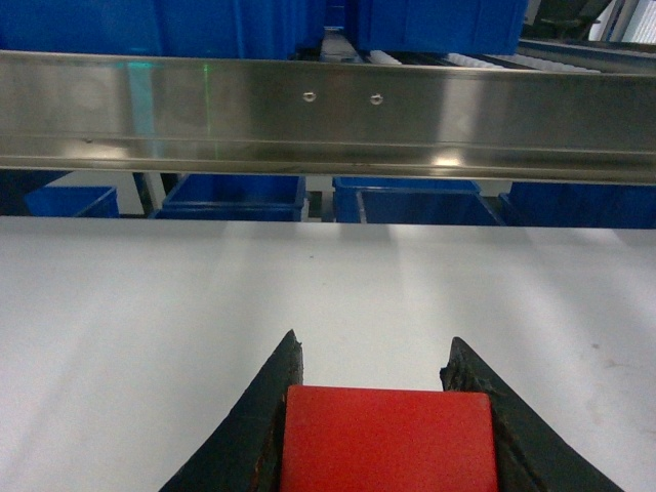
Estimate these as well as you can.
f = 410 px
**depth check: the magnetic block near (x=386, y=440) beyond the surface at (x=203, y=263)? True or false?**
False

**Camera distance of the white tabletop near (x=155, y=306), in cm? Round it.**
Roughly 37 centimetres from the viewpoint.

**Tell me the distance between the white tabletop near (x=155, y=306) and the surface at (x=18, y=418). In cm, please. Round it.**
The distance is about 12 centimetres.

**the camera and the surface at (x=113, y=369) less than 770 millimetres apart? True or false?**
True

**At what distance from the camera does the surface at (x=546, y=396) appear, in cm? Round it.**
32 centimetres.

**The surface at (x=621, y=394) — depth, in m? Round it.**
Its depth is about 0.32 metres.

